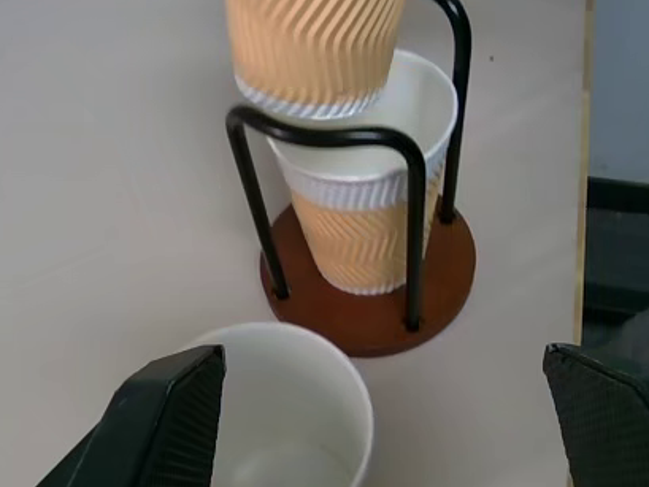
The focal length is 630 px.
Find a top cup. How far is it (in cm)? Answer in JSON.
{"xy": [314, 2], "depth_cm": 16.8}
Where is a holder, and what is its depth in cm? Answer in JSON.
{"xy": [360, 324], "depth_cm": 29.1}
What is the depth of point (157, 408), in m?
0.076
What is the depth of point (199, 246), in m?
0.332
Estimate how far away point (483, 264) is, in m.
0.308
